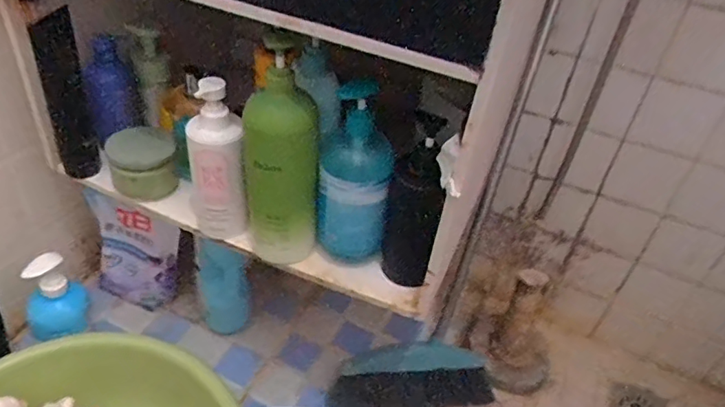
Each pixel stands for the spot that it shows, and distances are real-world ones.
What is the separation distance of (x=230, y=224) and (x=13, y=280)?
1.381 ft

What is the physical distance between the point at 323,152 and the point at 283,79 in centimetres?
9.0

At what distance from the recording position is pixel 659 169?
884 millimetres

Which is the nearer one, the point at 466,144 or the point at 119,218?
the point at 466,144

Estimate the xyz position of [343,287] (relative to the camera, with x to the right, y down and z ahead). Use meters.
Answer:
(-0.023, 0.101, 0.626)

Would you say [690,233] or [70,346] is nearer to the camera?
[70,346]

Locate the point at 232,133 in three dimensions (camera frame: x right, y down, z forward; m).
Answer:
(-0.146, -0.078, 0.582)

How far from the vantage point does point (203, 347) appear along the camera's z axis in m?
0.914

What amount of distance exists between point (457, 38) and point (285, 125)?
199 millimetres

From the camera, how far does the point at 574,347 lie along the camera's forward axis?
1.077 meters

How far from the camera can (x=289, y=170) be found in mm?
549

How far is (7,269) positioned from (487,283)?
0.880 metres

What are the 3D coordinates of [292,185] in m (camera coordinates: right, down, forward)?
(-0.076, -0.019, 0.566)

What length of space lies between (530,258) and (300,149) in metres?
0.677

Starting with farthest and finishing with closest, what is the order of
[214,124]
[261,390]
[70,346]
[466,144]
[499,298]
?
[499,298]
[261,390]
[70,346]
[214,124]
[466,144]

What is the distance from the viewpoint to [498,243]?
1061mm

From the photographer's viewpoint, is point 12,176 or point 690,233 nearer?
point 12,176

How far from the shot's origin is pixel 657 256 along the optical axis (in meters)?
0.981

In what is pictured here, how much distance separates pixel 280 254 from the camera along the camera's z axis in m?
0.626

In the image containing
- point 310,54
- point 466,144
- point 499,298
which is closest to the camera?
point 466,144

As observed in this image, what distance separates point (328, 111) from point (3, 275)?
606mm

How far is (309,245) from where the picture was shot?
0.619 meters

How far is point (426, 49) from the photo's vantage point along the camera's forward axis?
426 mm
